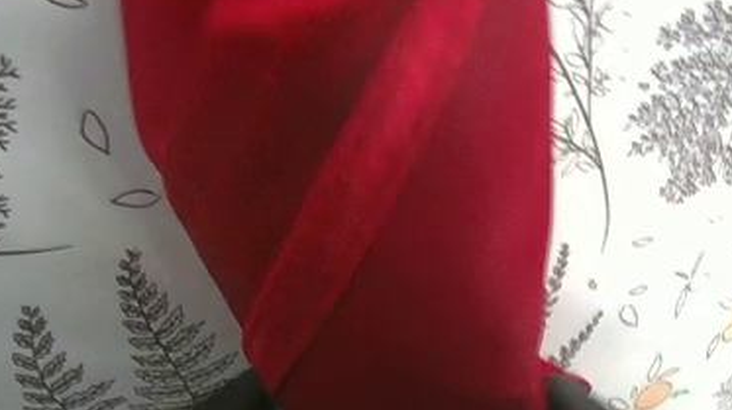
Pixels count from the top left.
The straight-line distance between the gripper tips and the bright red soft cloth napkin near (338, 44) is 0.071 metres.
